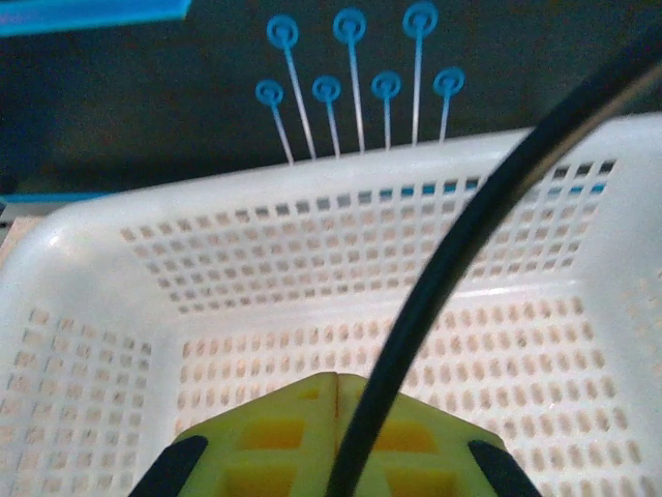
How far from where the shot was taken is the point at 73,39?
23.3 cm

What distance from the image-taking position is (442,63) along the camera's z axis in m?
0.226

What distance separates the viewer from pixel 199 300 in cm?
25.5

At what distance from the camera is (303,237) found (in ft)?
0.721

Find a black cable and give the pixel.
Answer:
(467, 237)

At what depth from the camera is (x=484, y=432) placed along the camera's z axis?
6.5 centimetres

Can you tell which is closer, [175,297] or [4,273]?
[4,273]

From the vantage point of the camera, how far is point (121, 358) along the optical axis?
230mm

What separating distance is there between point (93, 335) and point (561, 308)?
268 mm

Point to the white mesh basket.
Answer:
(104, 237)

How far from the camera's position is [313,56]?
23.0 centimetres

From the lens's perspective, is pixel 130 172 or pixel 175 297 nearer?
pixel 175 297

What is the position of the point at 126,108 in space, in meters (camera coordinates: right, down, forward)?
(-0.142, -0.097, 0.277)

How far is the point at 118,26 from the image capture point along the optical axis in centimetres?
22.3

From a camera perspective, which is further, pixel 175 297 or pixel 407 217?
pixel 175 297

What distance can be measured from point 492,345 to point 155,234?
7.86 inches

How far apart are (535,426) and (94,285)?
0.248 m

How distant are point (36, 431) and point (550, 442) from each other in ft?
0.822

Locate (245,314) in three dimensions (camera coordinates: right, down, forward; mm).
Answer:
(-56, 43, 262)
